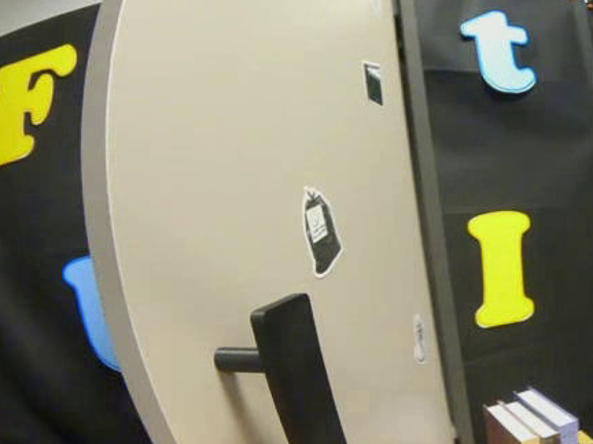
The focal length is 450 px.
Question: Find the distance between pixel (519, 330) and pixel (94, 335). Answer in mm.
Answer: 947

Question: Give me the range from the camera to pixel (426, 77). Answer in mm.
Answer: 936

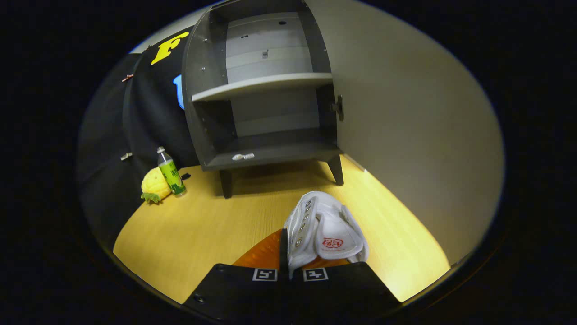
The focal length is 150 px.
Question: Find the distance between the bottom shelf at (270, 150) and the green-labelled bottle at (171, 174). Answer in mm.
Answer: 357

Question: Give me the range from the camera to the green-labelled bottle at (171, 174). Answer in mm.
Answer: 367

